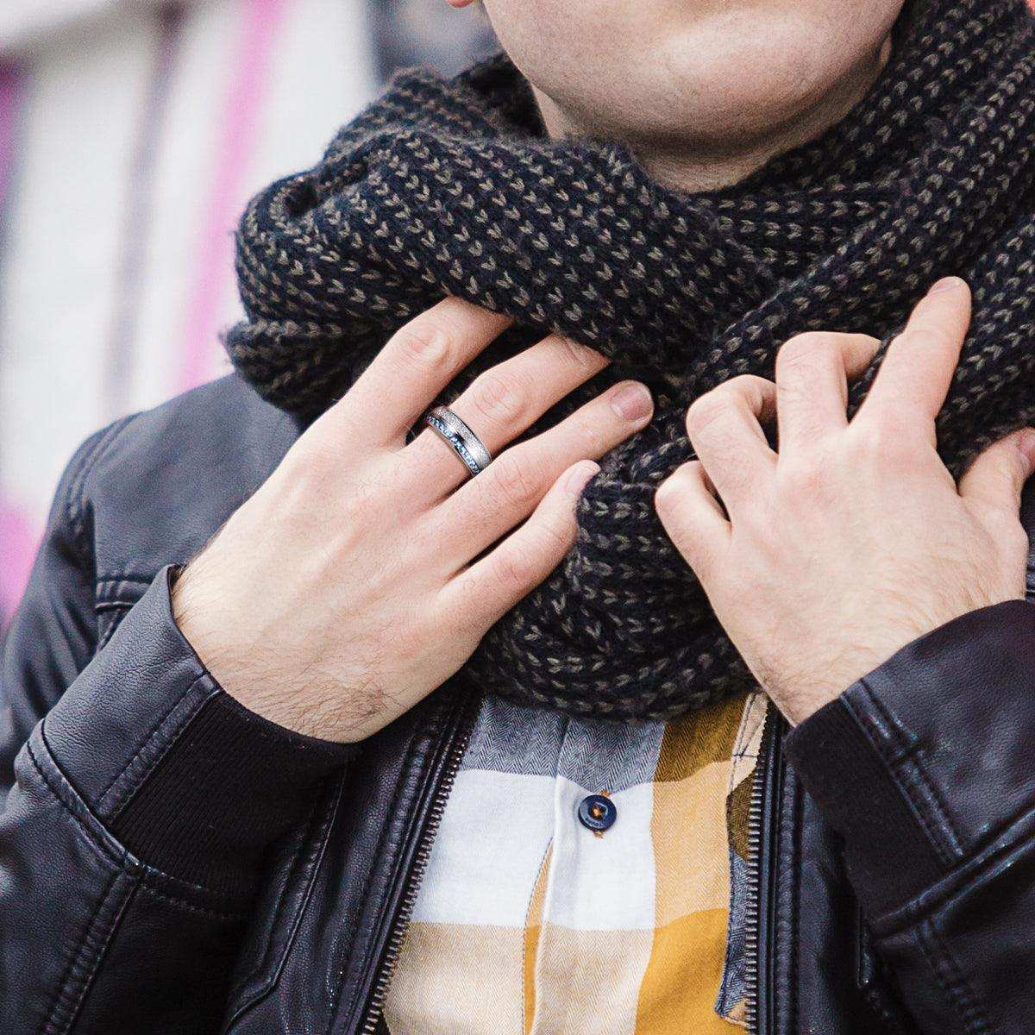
the silver ring at (460, 438) depth (from camera) (cm) = 47
distance from camera to pixel (252, 613) (cm) = 46
lens-to-pixel (851, 256) distance (cm) = 44
distance between the silver ring at (460, 438) and pixel (780, 674) (cm) = 12
true distance pixel (851, 256) to pixel (252, 613) (cm) = 19
pixel (813, 649) depth (cm) = 40
camera depth of pixel (780, 674) (cm) = 40
